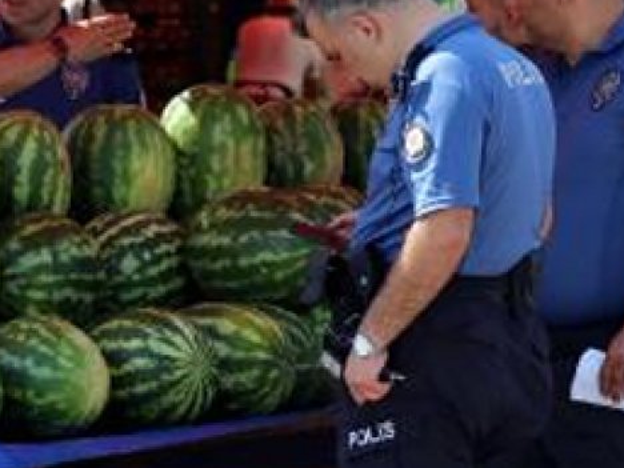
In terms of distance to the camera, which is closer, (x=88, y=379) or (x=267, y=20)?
(x=88, y=379)

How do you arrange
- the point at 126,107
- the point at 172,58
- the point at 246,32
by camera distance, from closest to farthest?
the point at 126,107
the point at 246,32
the point at 172,58

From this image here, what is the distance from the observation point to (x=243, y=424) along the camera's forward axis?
6.18 m

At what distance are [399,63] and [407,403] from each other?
67 centimetres

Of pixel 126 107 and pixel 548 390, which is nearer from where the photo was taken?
pixel 548 390

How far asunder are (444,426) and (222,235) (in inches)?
45.9

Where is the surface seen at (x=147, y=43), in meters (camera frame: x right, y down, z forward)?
(-1.09, -1.26, 18.19)

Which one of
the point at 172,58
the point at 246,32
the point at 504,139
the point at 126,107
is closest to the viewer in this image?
the point at 504,139

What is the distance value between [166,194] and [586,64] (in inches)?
44.9

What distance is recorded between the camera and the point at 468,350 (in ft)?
17.9

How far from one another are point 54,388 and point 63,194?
762 millimetres

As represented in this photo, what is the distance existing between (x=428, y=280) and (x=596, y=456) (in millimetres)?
938

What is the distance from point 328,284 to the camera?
5746 mm

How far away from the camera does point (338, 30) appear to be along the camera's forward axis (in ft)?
18.0

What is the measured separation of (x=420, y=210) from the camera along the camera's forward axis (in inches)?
209

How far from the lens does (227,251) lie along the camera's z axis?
6.43 metres

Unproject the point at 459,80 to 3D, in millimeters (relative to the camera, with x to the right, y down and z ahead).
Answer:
(285, -297, 5325)

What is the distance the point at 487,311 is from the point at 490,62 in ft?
1.64

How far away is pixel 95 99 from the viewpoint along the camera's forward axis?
25.8 feet

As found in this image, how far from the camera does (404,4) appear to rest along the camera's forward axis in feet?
17.9

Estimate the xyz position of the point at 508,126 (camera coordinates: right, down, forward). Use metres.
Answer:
(0.39, -0.21, 5.43)

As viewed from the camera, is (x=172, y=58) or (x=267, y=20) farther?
(x=172, y=58)

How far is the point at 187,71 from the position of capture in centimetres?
1788
